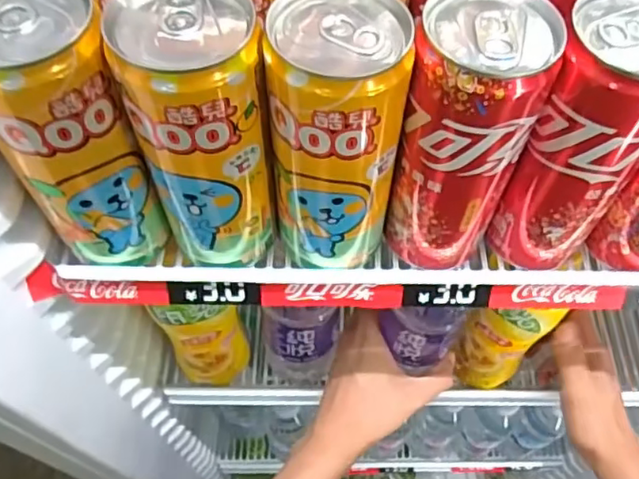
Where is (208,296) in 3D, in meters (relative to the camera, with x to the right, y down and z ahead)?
(-0.060, 0.031, 0.330)

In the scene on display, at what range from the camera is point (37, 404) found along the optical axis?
1.153 ft

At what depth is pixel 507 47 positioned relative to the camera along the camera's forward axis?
212 mm

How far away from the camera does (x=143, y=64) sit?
208 millimetres

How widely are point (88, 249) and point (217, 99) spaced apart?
5.19 inches

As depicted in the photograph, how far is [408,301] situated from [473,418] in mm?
541

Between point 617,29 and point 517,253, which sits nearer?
point 617,29

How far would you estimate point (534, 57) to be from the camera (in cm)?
21.0

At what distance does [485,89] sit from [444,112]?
2.0 cm

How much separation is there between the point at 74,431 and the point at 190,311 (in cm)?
10.8

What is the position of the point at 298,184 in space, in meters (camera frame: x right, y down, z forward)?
(-0.009, -0.025, 0.273)

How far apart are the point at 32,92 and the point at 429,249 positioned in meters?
0.195

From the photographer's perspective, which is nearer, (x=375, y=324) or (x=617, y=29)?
(x=617, y=29)

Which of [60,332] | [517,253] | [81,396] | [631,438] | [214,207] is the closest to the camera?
[214,207]

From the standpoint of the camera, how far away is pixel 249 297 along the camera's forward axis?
1.084ft

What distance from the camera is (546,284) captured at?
1.068 ft

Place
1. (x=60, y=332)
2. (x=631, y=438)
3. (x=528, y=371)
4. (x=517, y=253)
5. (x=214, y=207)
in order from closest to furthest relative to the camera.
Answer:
(x=214, y=207)
(x=517, y=253)
(x=60, y=332)
(x=631, y=438)
(x=528, y=371)

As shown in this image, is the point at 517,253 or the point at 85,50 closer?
the point at 85,50

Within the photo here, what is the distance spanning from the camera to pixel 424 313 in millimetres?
437

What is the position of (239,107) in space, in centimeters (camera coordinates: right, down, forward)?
(-3.0, -5.0, 22.6)

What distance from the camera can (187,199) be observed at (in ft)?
0.878

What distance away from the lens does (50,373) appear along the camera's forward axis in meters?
0.364

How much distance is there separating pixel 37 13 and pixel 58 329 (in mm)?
209
